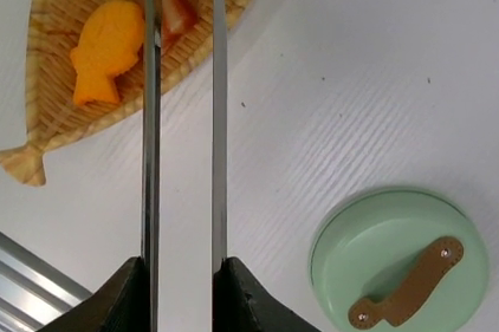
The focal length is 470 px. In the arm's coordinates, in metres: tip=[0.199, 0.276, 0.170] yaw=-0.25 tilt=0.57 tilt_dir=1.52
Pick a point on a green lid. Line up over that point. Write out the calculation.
Green lid: at (368, 246)
Going straight down, the gripper lands at: (216, 156)
Gap right in the image ≈ 0.095 m
Gap up in the image ≈ -0.049 m
Image right, in the arm's axes = (cos(yaw), sin(yaw)) = (cos(-0.25), sin(-0.25)) = (0.969, -0.247)
Image up, in the arm's axes = (-sin(yaw), cos(yaw)) = (0.247, 0.969)
Move = gap right × image right + gap up × image up = 0.095 × (0.969, -0.247) + (-0.049) × (0.247, 0.969) = (0.080, -0.071) m
New position = tip + move = (0.199, 0.276) + (0.080, -0.071) = (0.279, 0.205) m
Distance to move = √(0.080² + (-0.071)²) = 0.107 m
Lined up to begin with (within 0.02 m)? 0.107 ≥ 0.02, so no
